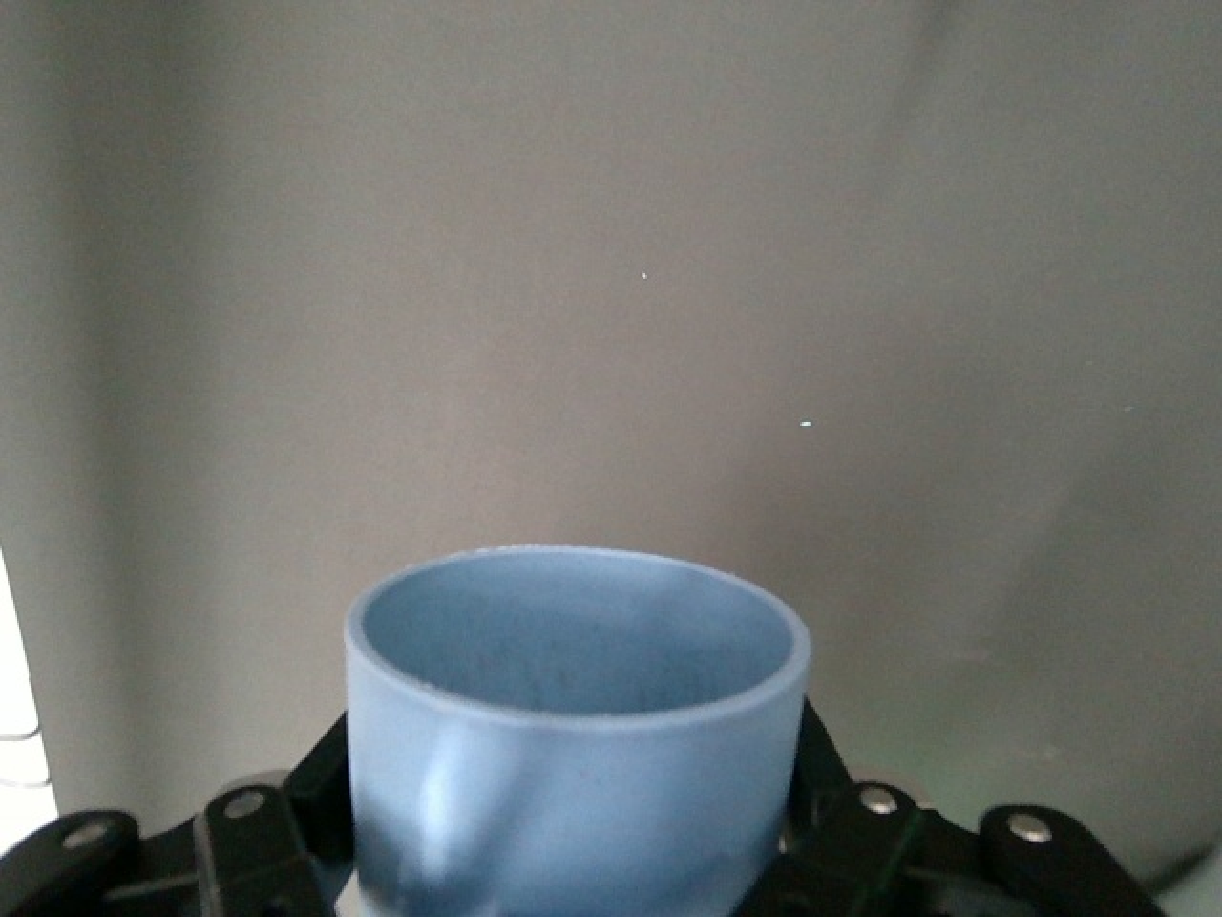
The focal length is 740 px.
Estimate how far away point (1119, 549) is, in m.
0.565
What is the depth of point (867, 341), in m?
0.502
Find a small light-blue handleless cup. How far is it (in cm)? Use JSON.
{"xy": [631, 765], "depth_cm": 9.2}
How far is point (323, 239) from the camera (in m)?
0.500
